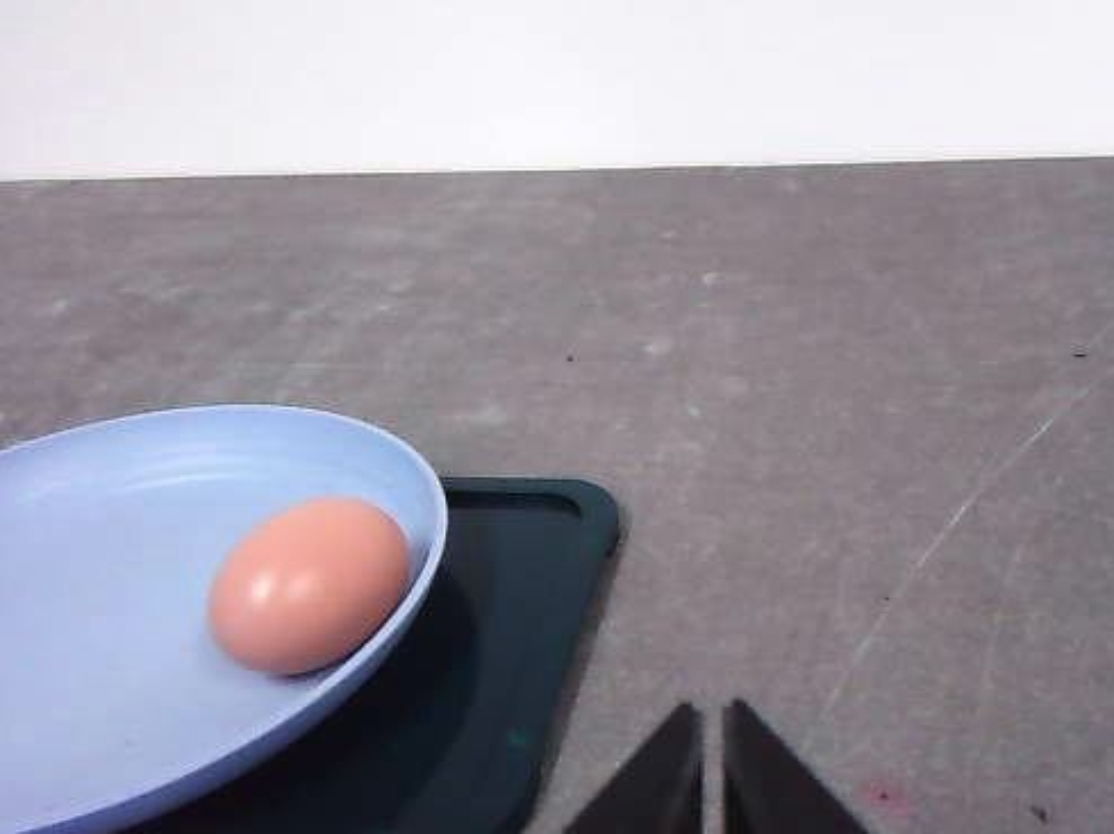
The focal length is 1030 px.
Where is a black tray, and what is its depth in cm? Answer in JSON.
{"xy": [494, 694], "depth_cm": 28.9}
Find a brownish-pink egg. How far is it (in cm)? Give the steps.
Location: (310, 582)
Opposite edges: (236, 660), (384, 512)
Span in pixels = sqrt((384 - 236)^2 + (660 - 512)^2) = 209 px
True span: about 5.6 cm
Depth = focal length * true span / span in pixels = 1030 * 5.6 / 209 = 27.6 cm
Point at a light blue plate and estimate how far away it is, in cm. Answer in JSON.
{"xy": [96, 626], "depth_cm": 31.8}
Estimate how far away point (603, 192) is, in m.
0.674
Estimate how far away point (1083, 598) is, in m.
0.317
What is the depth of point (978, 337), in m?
0.472
